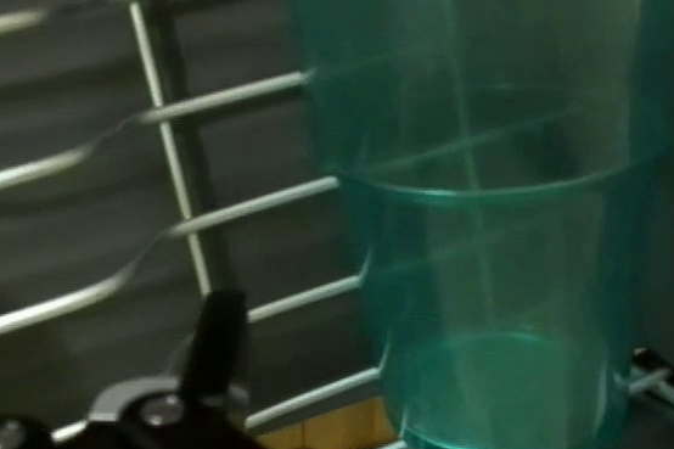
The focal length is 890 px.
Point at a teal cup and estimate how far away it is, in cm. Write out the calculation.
Location: (493, 151)
Endpoints: (335, 178), (671, 132)
Span in the image = √((671 − 335)² + (178 − 132)²) = 339 px
True span ≈ 7.4 cm
Depth = focal length × true span ÷ span in the image = 890 × 7.4 ÷ 339 = 19.4 cm
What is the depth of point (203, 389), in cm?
12.4
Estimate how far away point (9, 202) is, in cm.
23.8
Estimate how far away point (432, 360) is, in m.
0.213
